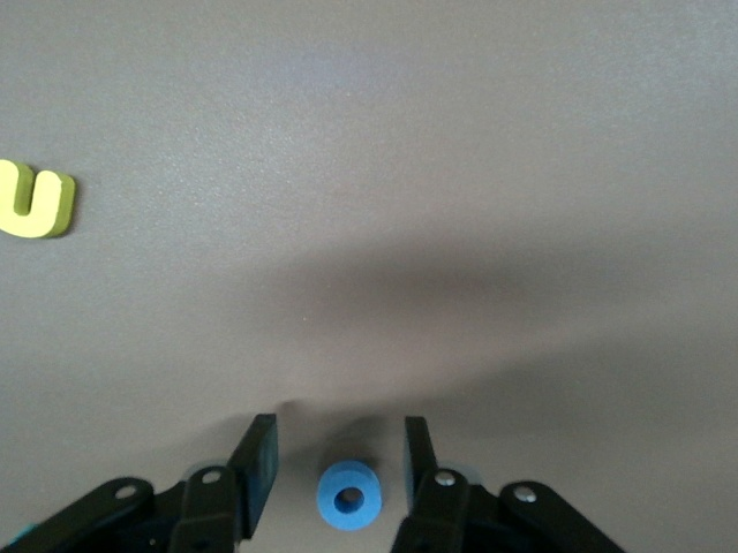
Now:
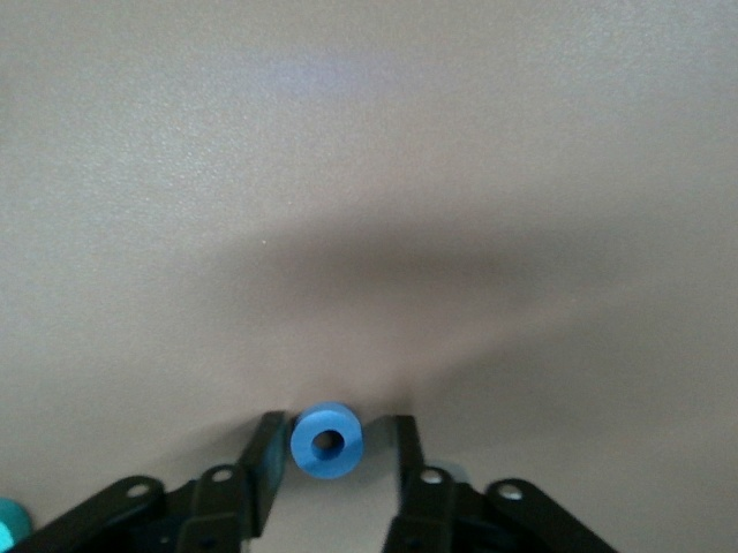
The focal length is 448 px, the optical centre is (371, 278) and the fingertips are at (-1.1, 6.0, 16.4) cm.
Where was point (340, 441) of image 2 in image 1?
[360, 497]
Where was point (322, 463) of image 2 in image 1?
[343, 516]
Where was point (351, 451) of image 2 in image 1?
[370, 506]
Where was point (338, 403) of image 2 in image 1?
[359, 460]
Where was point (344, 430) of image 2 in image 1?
[364, 487]
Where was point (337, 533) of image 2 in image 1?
out of view
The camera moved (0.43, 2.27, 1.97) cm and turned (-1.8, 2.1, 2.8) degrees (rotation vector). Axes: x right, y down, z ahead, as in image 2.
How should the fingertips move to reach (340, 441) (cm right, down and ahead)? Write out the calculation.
Same point in image 1: (360, 497)
Lens distortion: small
Without the rotation = (360, 497) rotated by (1.8, -2.1, -2.8) degrees = (354, 481)
Disparity in y = 481 - 441 = 40 px
Pixels from centre = 481 - 278 = 203 px
Depth = (focal length * move down - pixels from centre * move ahead) / disparity = (448 * 2.27 - 203 * 1.97) / 40 = (1016.96 - 399.91) / 40 = 617.05 / 40 = 15.4 cm
Right of the camera = (x - centre x) * depth / focal length = (340 - 371) * 15.4 / 448 = -1.1 cm
Down from the camera = (y - centre y) * depth / focal length = (441 - 278) * 15.4 / 448 = 5.6 cm
Offset = (right, down, depth) - fingertips = (-1.1, 5.6, 15.4) - (-1.1, 6.0, 16.4) = (0.0, -0.4, -1.0) cm
Would closing now pinch that exact spot? yes
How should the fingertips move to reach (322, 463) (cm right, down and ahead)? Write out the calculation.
Same point in image 1: (343, 516)
Lens distortion: small
Without the rotation = (343, 516) rotated by (1.8, -2.1, -2.8) degrees = (338, 500)
Disparity in y = 500 - 463 = 37 px
Pixels from centre = 500 - 278 = 222 px
Depth = (focal length * move down - pixels from centre * move ahead) / disparity = (448 * 2.27 - 222 * 1.97) / 37 = (1016.96 - 437.34) / 37 = 579.62 / 37 = 15.7 cm
Right of the camera = (x - centre x) * depth / focal length = (322 - 371) * 15.7 / 448 = -1.7 cm
Down from the camera = (y - centre y) * depth / focal length = (463 - 278) * 15.7 / 448 = 6.5 cm
Offset = (right, down, depth) - fingertips = (-1.7, 6.5, 15.7) - (-1.1, 6.0, 16.4) = (-0.6, 0.5, -0.7) cm
Would closing now pinch that exact spot? yes
